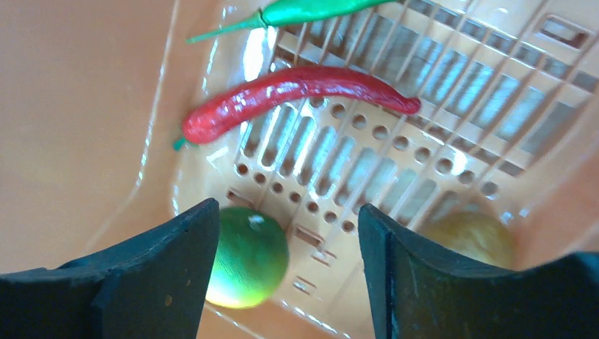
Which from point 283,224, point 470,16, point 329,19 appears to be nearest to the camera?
point 470,16

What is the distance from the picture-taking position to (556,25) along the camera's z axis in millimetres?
160

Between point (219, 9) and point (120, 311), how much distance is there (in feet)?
0.651

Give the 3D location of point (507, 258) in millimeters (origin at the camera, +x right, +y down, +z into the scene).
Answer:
(129, 55, 193)

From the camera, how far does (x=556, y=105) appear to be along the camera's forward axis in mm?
173

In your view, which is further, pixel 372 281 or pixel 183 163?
pixel 183 163

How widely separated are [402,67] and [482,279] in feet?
0.546

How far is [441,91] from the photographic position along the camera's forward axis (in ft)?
0.618

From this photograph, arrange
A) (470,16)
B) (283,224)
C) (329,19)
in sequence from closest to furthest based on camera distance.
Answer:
(470,16) < (329,19) < (283,224)

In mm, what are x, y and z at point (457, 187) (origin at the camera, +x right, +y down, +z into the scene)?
(105, 12, 207)

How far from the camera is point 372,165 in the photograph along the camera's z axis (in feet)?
0.722

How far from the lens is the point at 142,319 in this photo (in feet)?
0.262

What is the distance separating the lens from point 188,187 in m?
0.268

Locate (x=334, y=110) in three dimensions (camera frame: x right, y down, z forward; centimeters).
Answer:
(2.4, -4.0, 21.1)

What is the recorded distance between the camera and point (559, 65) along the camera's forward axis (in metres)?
0.166

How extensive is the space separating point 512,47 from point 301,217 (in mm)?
175

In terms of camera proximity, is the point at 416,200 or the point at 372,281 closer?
the point at 372,281

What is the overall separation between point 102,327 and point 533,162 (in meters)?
0.223

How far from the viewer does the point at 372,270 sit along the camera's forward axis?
0.119 metres

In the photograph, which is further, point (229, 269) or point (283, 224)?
point (283, 224)

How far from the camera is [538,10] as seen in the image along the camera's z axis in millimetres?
160

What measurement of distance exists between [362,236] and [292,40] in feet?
0.435

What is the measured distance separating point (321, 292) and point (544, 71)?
0.723ft
